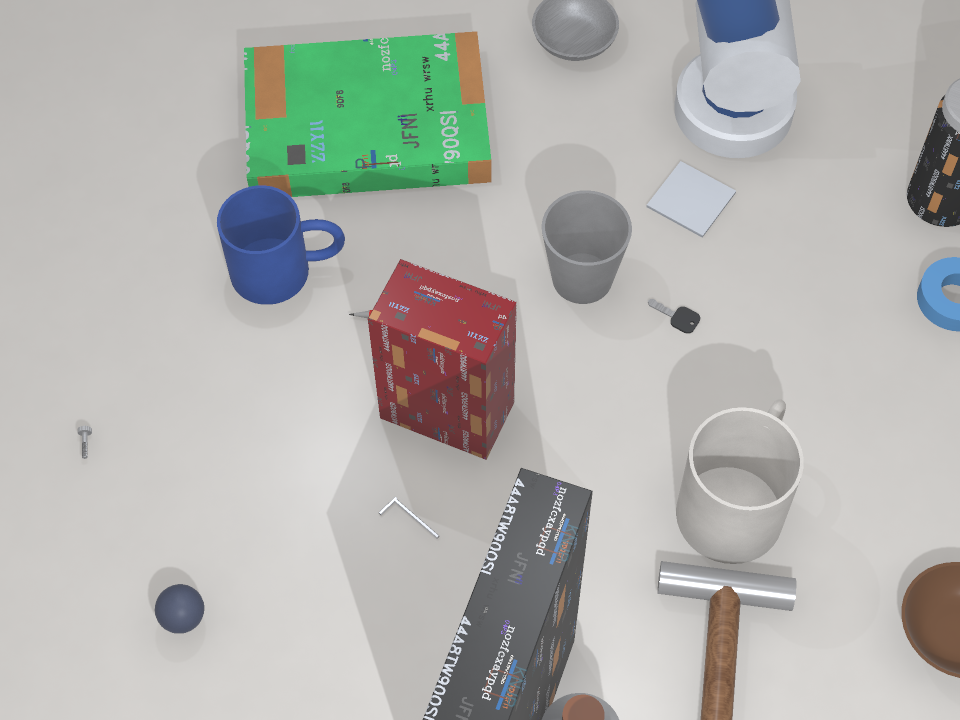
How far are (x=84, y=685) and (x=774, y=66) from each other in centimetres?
79.6

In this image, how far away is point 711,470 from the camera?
56.83 inches

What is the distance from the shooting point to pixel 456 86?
161.0 centimetres

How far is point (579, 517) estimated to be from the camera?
3.643 ft

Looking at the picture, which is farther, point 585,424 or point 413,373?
point 585,424

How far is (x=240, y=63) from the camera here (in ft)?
5.481

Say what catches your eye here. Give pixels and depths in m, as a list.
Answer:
- hex key (410, 514): 1.426 m
- ball (179, 608): 1.348 m

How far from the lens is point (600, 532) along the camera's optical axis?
4.660 ft

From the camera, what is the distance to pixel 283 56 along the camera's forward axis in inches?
64.16

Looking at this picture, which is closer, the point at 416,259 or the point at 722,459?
the point at 722,459

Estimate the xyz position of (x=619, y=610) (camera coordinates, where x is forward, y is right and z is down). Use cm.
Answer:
(138.6, 11.5, 20.6)

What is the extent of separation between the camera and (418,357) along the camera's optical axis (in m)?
1.345

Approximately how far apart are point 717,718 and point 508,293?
43.7cm

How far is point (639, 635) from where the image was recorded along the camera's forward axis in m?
1.375

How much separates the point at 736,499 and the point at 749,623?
0.110m

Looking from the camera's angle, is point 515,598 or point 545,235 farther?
point 545,235

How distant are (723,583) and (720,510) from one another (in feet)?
0.254

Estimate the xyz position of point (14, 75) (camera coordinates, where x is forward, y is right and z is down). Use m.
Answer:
(1.665, -0.460, -0.281)
